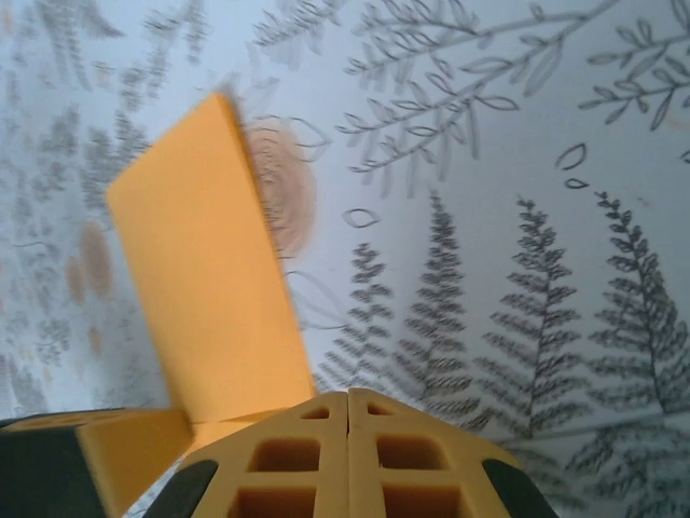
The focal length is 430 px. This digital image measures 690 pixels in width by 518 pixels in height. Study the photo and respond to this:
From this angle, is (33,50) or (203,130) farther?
(33,50)

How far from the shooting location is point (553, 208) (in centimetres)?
7.2

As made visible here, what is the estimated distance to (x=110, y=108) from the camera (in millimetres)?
180

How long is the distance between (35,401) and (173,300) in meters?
0.32

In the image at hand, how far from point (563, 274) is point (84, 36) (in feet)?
0.70

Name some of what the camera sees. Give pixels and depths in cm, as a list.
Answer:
- paper (205, 281): 15.1 cm

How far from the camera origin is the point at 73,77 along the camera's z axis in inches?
7.89

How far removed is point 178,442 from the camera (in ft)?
0.56

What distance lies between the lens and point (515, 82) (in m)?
0.07

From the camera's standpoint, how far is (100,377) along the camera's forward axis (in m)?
0.25

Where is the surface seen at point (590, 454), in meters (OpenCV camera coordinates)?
(0.044, 0.035, 0.075)

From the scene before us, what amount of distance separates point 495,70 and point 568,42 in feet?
0.04

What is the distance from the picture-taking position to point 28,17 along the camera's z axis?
8.94 inches

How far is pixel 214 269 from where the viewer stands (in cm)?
14.6

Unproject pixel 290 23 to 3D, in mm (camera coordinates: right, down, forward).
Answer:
(-14, -58, 105)

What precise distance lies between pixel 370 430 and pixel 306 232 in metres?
0.06

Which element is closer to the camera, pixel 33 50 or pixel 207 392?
pixel 207 392

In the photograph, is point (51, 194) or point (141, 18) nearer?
point (141, 18)
